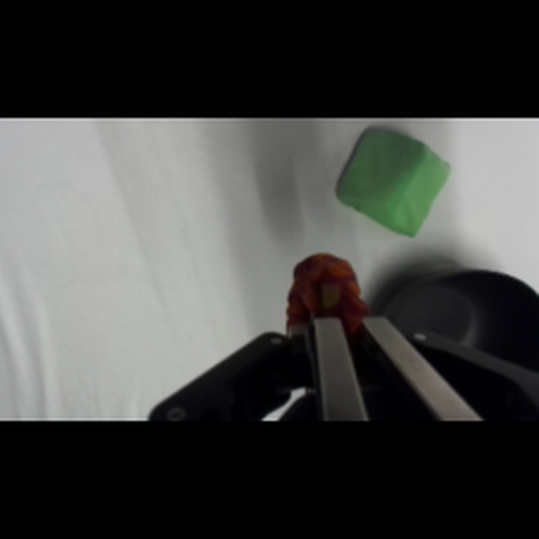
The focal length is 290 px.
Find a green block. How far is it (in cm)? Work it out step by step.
Location: (391, 179)
Opposite edges: (352, 158), (433, 199)
Apparent size = √((433 − 352)² + (199 − 158)²) = 91 px
Actual size ≈ 9.3 cm
Depth = focal length × actual size ÷ apparent size = 290 × 9.3 ÷ 91 = 29.6 cm
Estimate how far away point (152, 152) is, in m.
0.31
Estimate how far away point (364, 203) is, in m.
0.29
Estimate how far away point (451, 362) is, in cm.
9.7
